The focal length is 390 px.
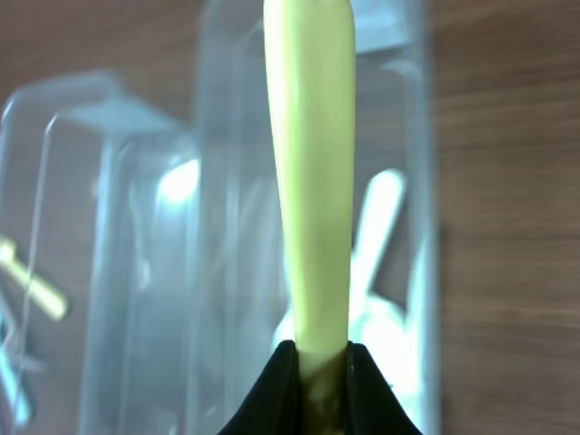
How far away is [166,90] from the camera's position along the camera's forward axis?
0.40 m

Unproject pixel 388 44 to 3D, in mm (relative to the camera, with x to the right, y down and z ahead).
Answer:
(74, -130, 286)

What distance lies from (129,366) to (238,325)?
0.13 m

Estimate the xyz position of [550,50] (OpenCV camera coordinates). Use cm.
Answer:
(16.9, -10.9, 23.9)

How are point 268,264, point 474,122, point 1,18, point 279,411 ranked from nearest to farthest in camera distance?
point 279,411
point 474,122
point 268,264
point 1,18

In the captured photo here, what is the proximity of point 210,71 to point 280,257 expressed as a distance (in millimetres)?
189

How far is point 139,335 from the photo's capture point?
373mm

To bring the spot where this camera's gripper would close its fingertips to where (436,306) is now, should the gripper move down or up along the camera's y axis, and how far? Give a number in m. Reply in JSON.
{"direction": "down", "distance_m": 0.025}

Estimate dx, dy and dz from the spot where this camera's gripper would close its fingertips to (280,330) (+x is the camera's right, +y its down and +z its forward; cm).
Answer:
(-1.4, 5.3, 21.2)

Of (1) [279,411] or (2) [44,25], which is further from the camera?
(2) [44,25]

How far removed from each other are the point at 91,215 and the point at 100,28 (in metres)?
0.21

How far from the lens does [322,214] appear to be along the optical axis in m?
0.07

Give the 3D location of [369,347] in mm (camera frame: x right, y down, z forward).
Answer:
(55, 90, 269)

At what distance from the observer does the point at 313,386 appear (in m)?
0.08

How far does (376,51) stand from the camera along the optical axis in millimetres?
293

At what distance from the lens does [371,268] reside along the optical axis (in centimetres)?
27.7

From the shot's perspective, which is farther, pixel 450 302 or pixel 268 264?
pixel 268 264

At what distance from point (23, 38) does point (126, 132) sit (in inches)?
10.33

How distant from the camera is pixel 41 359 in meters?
0.43

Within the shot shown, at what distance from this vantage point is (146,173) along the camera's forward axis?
392 millimetres

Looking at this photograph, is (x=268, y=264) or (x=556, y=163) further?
(x=268, y=264)

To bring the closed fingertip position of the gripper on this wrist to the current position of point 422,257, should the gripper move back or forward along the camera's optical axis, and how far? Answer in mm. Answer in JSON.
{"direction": "forward", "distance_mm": 169}

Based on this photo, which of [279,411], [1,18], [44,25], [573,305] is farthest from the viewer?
[1,18]

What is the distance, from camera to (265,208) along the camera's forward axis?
326 mm

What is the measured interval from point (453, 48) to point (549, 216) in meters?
0.13

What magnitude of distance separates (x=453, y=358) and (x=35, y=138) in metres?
0.51

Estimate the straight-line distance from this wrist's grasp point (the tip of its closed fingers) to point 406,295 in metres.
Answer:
0.19
